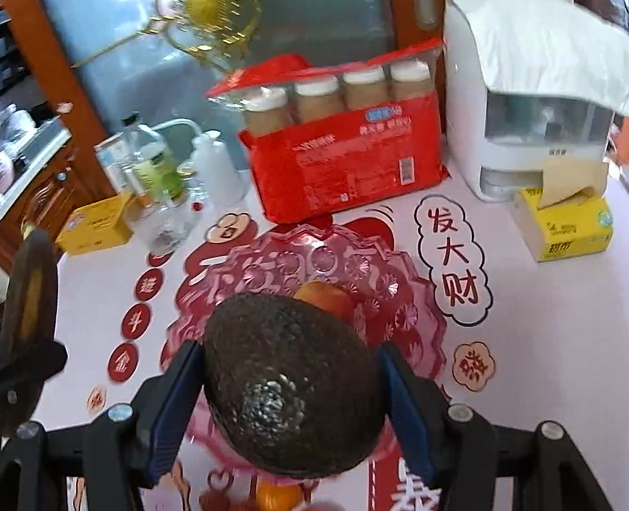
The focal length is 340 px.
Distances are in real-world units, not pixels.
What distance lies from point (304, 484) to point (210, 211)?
458 millimetres

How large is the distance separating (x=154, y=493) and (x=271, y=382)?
0.330 metres

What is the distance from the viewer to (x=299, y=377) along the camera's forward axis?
0.090m

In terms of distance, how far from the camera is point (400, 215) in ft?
1.575

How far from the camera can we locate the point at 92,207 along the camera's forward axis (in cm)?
59.4

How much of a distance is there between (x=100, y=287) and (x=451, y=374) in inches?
21.65

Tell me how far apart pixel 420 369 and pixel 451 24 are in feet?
1.374

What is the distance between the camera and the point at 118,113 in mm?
566

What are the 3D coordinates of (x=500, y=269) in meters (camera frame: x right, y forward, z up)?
(0.239, 0.387, -0.017)

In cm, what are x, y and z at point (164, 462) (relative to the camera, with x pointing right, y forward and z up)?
(-3.6, 6.6, -5.1)

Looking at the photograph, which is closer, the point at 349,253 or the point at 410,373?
the point at 410,373

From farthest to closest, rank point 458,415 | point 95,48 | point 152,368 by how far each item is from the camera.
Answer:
1. point 95,48
2. point 152,368
3. point 458,415

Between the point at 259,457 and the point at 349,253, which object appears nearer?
the point at 259,457

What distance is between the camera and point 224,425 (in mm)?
93

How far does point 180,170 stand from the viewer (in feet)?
1.865

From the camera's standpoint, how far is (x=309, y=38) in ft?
1.566

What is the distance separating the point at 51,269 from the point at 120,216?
48.6 centimetres

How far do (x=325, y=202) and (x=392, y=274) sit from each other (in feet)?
0.572

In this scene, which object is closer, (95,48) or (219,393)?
(219,393)

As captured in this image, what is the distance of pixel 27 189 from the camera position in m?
1.057

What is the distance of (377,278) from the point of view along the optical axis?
363 millimetres

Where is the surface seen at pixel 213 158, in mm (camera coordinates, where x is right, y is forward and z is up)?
(-161, 508, 156)

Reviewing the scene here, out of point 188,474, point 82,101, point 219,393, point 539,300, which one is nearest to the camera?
point 219,393
